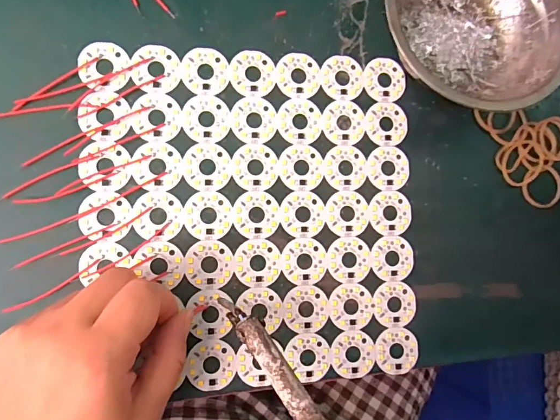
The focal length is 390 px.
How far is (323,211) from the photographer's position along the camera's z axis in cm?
26.1

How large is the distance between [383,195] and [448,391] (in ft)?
2.95

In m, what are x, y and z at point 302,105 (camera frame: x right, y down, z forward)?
(0.014, -0.069, 0.265)

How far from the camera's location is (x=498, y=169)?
0.969 feet

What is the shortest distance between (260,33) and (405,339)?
8.89 inches

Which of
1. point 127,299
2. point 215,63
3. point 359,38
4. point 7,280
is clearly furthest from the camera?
point 359,38

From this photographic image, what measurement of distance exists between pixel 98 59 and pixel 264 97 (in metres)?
0.10

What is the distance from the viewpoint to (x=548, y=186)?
30.3 centimetres

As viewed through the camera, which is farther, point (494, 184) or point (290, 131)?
point (494, 184)

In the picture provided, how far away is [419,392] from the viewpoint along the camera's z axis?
0.43 metres

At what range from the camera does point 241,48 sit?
258mm

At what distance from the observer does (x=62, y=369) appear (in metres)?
0.16

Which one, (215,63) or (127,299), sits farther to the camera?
(215,63)

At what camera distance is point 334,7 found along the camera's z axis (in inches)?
11.00

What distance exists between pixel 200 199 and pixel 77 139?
0.266ft

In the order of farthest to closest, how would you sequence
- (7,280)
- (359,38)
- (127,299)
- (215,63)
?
1. (359,38)
2. (215,63)
3. (7,280)
4. (127,299)

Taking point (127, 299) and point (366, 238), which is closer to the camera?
point (127, 299)

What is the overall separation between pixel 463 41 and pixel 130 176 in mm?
249

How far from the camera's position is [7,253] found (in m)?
0.21

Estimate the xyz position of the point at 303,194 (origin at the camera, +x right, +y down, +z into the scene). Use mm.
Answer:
(14, -10, 260)

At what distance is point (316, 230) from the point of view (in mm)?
259

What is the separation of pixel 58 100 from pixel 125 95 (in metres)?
0.04

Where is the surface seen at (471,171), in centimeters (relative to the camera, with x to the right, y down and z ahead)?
(13.6, -2.7, 29.2)
